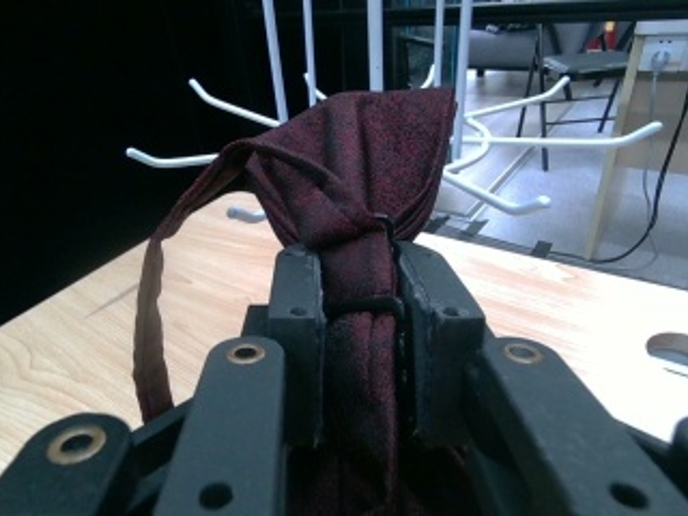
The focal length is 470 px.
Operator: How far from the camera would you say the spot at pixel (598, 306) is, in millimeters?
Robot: roughly 401 mm
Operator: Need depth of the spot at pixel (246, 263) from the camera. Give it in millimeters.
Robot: roughly 506 mm
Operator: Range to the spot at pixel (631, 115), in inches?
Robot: roughly 50.9 in
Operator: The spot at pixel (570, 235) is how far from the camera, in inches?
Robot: roughly 67.6 in
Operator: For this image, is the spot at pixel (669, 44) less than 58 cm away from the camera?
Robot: no
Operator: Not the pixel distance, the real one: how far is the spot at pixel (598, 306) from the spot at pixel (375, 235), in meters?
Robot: roughly 0.369 m
